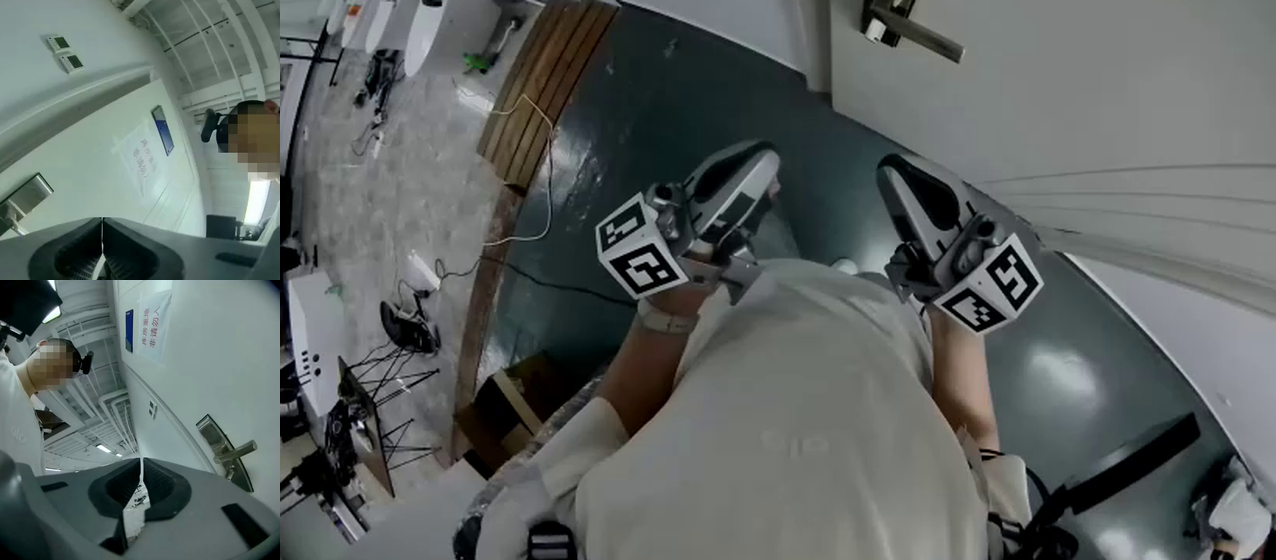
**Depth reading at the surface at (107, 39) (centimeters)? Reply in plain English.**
Looks like 63.3 centimetres.

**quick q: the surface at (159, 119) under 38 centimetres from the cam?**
no

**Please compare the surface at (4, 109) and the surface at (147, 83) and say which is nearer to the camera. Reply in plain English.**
Looks like the surface at (4, 109).

